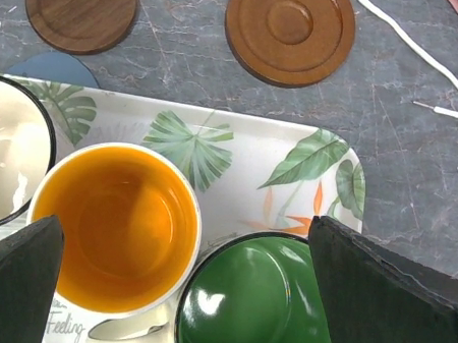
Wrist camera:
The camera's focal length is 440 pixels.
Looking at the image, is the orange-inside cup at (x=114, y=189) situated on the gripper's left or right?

left

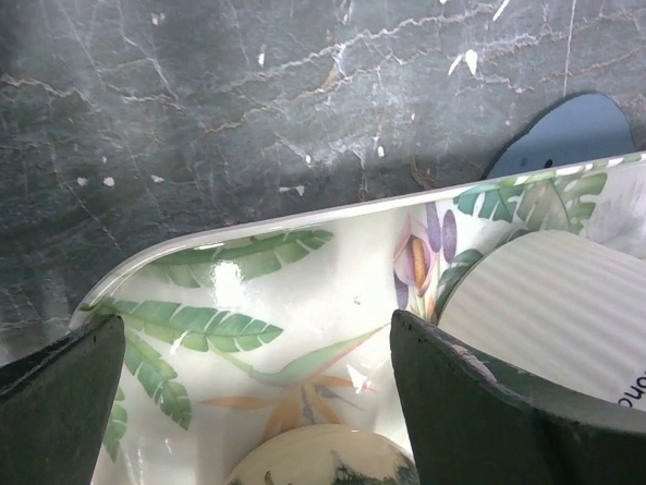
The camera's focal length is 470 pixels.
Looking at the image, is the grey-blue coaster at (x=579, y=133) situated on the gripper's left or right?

right

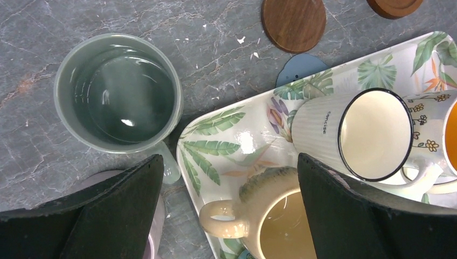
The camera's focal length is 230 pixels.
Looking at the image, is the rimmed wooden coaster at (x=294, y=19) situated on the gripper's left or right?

right

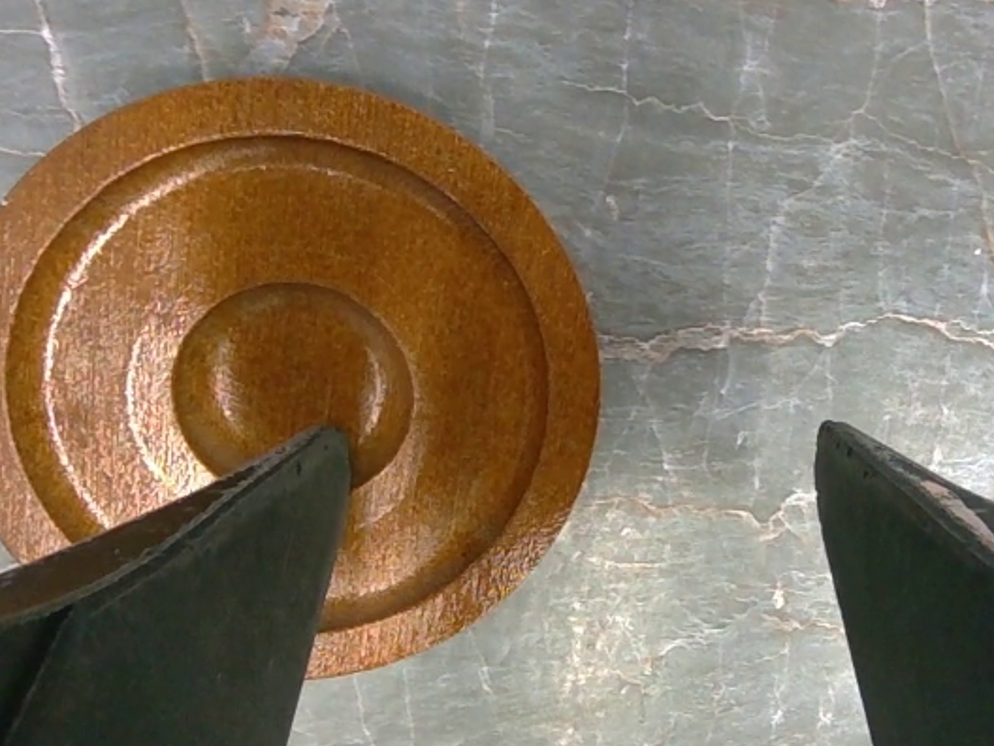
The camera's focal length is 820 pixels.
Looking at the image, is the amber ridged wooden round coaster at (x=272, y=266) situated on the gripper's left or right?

left

